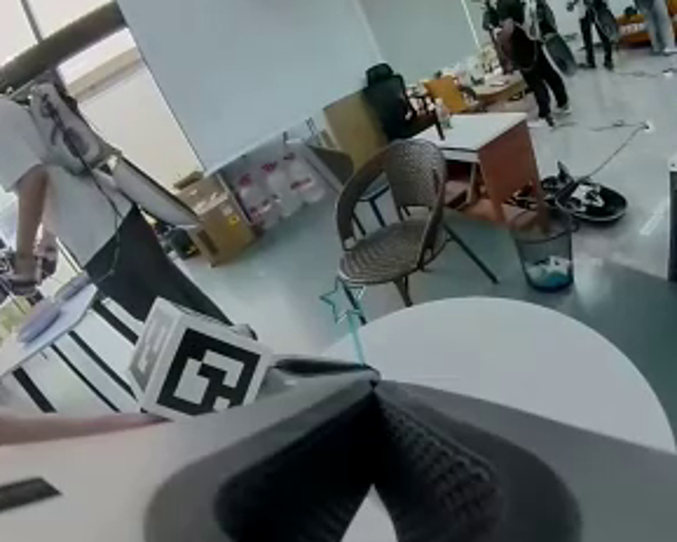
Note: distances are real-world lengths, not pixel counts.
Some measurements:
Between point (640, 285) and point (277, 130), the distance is 3.6m.
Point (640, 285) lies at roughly 1.1m from the camera.
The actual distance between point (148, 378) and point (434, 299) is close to 1.5m.
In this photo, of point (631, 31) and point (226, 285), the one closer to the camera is point (226, 285).
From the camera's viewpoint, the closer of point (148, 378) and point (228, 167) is point (148, 378).
